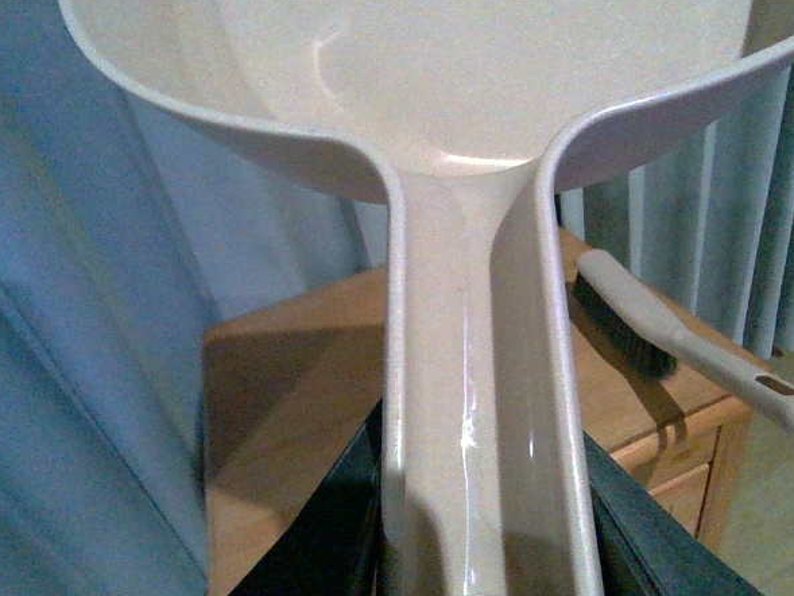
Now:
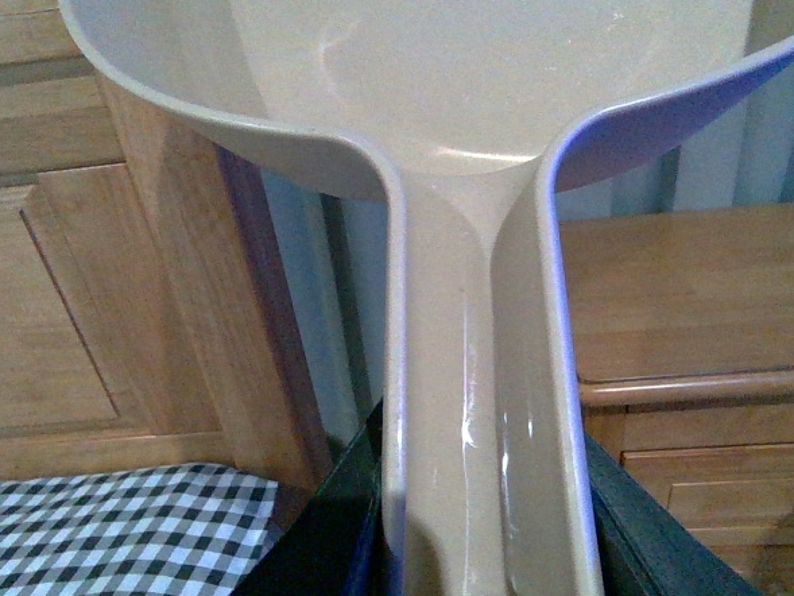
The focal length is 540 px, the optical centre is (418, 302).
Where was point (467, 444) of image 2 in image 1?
moved
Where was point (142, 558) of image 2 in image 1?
out of view
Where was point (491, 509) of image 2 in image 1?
moved
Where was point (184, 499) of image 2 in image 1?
out of view
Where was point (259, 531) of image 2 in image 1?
out of view
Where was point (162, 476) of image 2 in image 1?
out of view
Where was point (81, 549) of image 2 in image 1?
out of view
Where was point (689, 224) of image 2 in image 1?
hidden
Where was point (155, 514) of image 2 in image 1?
out of view
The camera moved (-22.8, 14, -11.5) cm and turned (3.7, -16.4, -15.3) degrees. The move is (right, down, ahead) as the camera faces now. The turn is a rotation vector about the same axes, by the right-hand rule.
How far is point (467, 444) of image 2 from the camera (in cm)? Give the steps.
In image 1: it moved, so can't triangulate
Estimated depth ≈ 8.9 cm
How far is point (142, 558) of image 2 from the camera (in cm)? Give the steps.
In image 1: out of view, so can't triangulate
Estimated depth ≈ 33.1 cm
